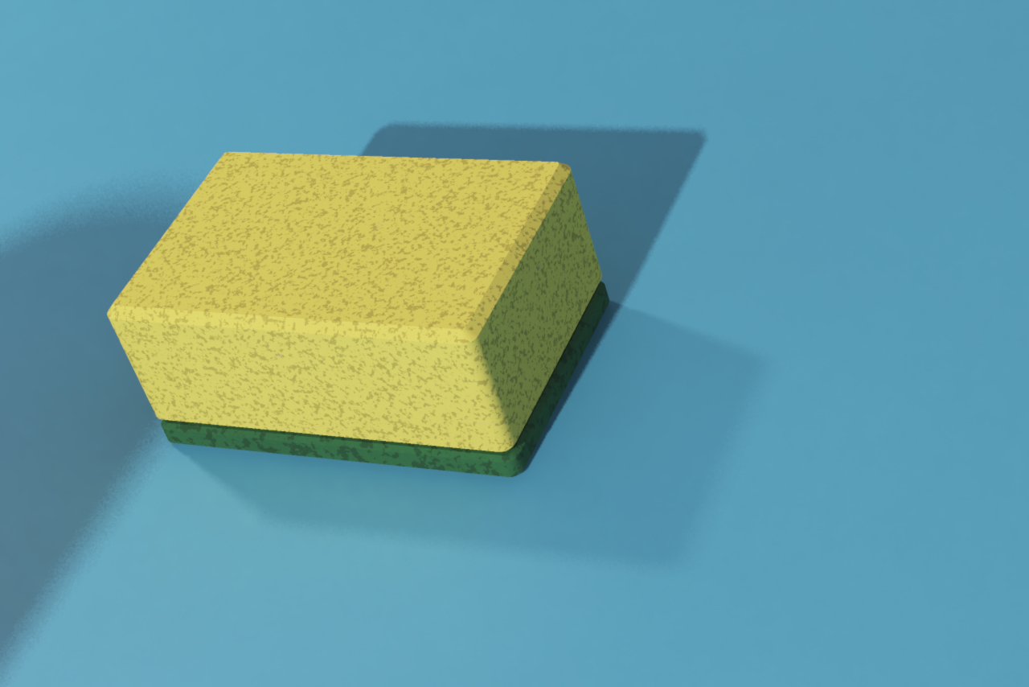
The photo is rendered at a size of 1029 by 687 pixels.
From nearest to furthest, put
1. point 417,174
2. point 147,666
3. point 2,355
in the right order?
1. point 147,666
2. point 417,174
3. point 2,355

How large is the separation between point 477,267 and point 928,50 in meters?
0.144

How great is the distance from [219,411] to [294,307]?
37 millimetres

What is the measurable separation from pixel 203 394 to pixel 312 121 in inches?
4.80

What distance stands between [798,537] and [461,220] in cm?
9.4

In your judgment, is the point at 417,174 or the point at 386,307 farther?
the point at 417,174

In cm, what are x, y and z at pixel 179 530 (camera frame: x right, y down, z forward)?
(-6.9, 3.8, 44.2)

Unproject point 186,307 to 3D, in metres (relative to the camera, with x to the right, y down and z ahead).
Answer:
(-0.066, -0.007, 0.434)

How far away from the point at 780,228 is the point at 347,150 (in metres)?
0.121

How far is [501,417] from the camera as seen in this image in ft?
1.372

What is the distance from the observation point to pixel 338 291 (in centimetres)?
42.5

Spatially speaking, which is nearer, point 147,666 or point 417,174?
point 147,666

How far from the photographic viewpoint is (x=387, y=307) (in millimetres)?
417

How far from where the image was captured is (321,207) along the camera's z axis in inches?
17.66

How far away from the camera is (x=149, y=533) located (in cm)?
44.4

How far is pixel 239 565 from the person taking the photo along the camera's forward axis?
0.430 meters

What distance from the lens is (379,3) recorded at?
58.5 centimetres

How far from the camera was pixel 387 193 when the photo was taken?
446mm

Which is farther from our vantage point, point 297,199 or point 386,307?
point 297,199

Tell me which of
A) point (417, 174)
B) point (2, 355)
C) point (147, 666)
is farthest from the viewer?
point (2, 355)

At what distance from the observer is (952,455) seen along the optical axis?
0.403 meters

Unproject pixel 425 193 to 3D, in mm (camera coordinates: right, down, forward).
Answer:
(-18, -31, 443)
